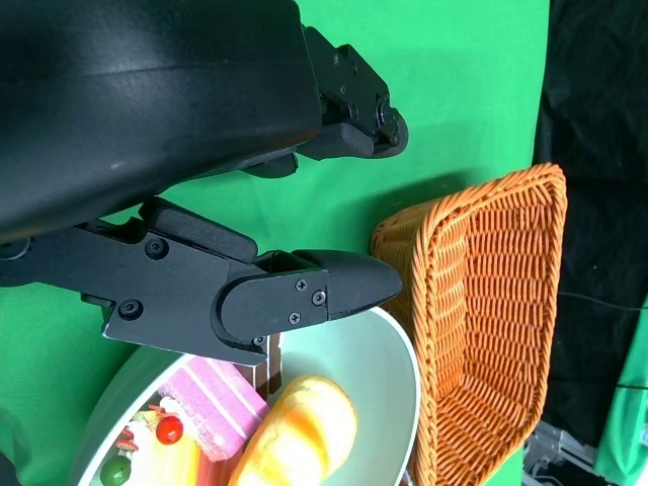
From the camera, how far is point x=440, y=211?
25.2 centimeters
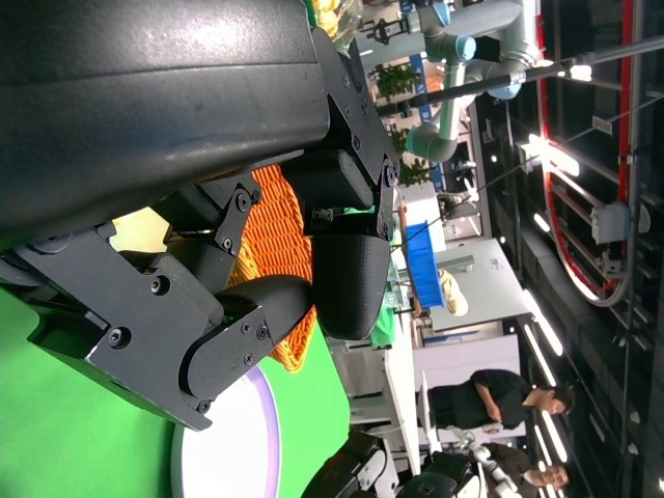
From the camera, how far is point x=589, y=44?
477.0 centimeters
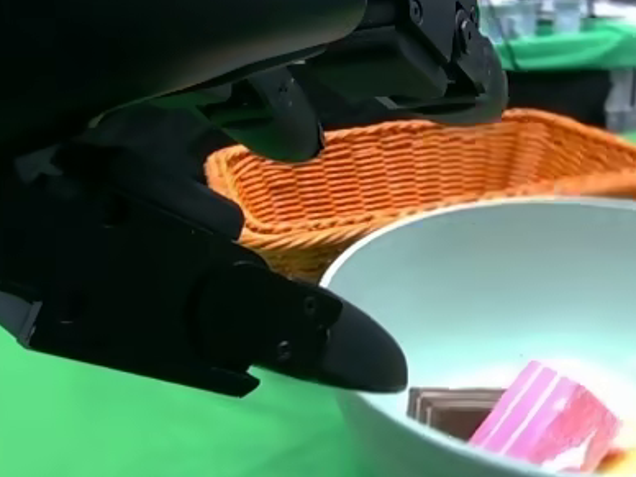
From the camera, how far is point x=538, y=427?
22.1 centimeters
